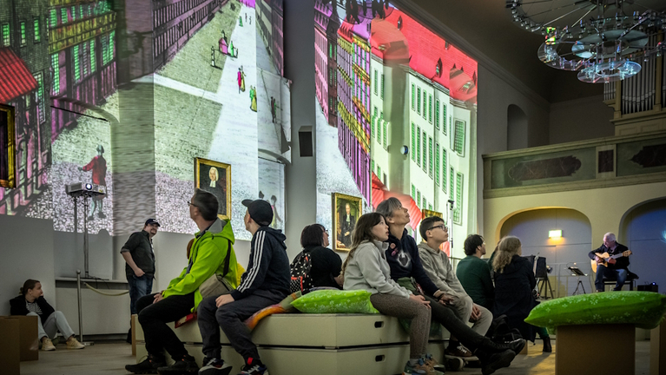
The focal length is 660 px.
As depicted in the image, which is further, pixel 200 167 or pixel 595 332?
pixel 200 167

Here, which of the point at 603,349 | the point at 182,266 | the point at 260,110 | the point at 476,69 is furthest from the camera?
the point at 476,69

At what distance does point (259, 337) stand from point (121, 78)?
662 cm

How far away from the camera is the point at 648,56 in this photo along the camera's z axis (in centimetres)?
1459

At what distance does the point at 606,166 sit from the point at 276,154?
8.67m

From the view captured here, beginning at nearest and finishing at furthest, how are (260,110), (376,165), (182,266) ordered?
1. (182,266)
2. (260,110)
3. (376,165)

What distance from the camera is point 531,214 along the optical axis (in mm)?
18484

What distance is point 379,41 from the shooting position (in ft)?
49.4

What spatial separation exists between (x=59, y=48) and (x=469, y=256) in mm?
6444

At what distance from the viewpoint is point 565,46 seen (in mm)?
19672

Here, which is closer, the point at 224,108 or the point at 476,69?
the point at 224,108

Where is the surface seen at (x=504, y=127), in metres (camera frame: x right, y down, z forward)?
(5.16, -1.82, 20.05)

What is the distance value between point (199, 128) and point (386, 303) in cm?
658

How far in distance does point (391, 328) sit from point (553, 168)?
13.9 meters

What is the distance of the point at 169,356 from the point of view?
4812mm

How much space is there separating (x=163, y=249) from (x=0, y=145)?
2729 mm

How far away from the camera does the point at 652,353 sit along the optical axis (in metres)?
4.04

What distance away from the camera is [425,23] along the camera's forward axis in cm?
1689

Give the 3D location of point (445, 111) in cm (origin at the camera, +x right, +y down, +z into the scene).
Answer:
(289, -195, 1703)

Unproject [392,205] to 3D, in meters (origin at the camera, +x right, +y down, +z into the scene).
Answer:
(0.46, 0.14, 5.05)

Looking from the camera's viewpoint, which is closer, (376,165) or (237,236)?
(237,236)

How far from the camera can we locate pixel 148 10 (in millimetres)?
9875

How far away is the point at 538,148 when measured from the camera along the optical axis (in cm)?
1742
